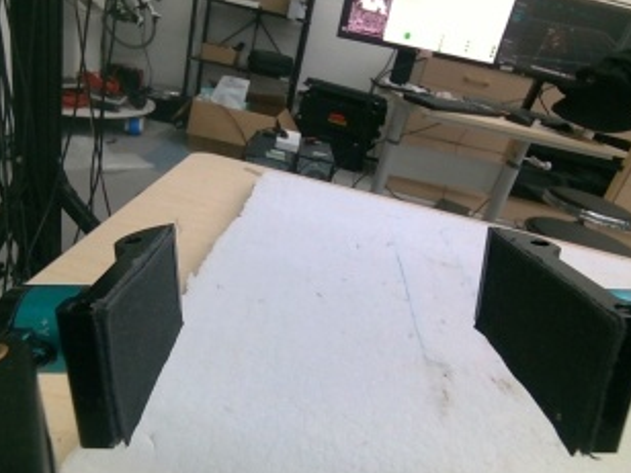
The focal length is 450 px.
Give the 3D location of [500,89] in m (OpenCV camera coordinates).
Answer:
(1.024, -0.819, 2.519)

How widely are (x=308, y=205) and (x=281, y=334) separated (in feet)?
0.644

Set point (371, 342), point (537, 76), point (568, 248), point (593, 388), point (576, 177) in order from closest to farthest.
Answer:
point (593, 388) < point (371, 342) < point (568, 248) < point (537, 76) < point (576, 177)

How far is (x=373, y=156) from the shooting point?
9.607ft

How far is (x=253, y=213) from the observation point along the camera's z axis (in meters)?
0.367

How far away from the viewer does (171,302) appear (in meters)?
0.092

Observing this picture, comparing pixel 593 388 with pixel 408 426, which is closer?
pixel 593 388

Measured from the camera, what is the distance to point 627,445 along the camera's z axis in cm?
22.8

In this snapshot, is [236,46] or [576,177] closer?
[576,177]

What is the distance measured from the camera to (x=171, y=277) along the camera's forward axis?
3.63 inches

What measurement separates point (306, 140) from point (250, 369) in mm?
1821

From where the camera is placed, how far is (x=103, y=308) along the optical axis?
6.6cm

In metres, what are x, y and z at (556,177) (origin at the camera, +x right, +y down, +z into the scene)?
(1.426, -0.354, 2.724)

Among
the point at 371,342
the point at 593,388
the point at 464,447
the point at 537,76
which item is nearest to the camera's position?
the point at 593,388

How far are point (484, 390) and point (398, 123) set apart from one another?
5.712ft

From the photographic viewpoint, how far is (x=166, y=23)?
2874 millimetres

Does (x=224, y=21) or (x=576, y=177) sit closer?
(x=576, y=177)

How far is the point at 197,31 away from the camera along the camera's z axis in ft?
9.845

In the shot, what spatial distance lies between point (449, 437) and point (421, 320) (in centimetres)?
9.0

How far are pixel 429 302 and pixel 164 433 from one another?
197 mm

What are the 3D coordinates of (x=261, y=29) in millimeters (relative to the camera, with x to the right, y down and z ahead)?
(-383, -1451, 3080)

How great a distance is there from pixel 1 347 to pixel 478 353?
0.255 metres

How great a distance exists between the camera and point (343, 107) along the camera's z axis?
2.812 meters
